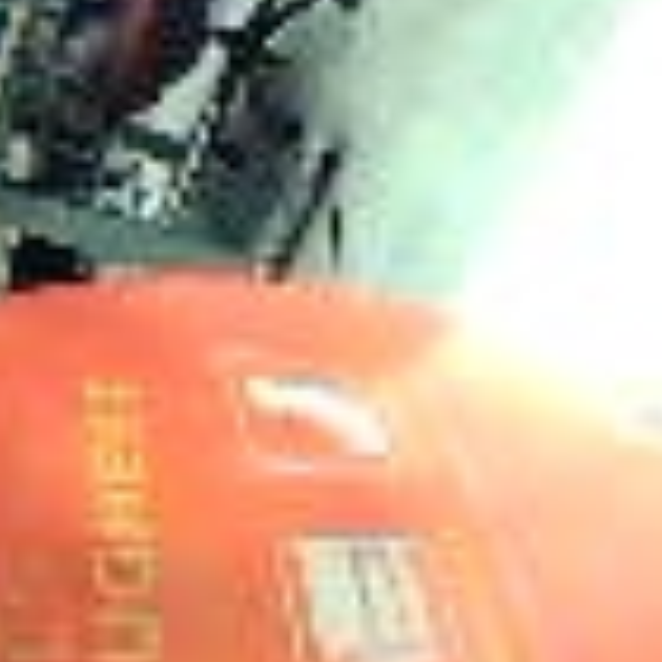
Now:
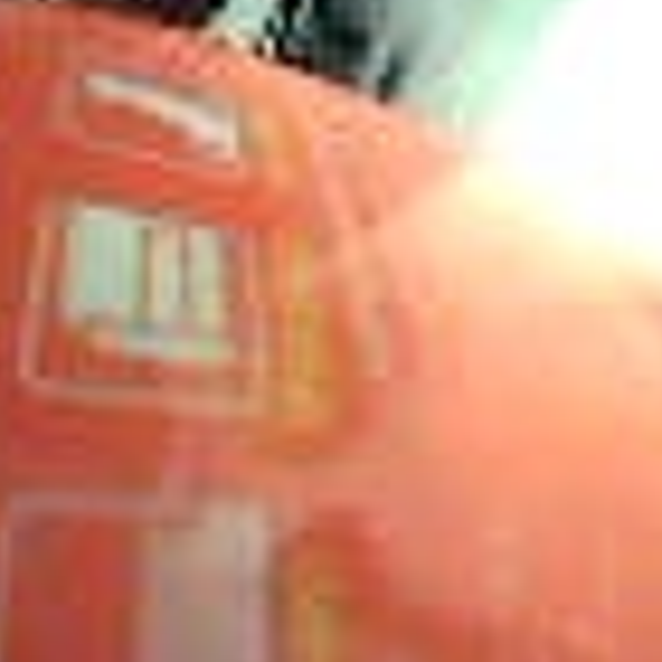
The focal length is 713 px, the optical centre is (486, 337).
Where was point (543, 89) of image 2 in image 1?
[523, 229]
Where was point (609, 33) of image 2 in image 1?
[587, 178]
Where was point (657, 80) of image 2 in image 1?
[638, 228]
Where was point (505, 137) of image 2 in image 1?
[487, 273]
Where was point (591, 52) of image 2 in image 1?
[569, 195]
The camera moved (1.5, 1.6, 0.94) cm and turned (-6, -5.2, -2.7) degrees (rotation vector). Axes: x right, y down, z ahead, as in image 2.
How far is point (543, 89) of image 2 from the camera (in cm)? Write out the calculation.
Same point in image 1: (523, 229)
Lens distortion: too large to triangulate
Depth: about 18.6 cm
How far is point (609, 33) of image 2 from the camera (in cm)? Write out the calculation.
Same point in image 1: (587, 178)
Lens distortion: too large to triangulate
Depth: about 16.8 cm
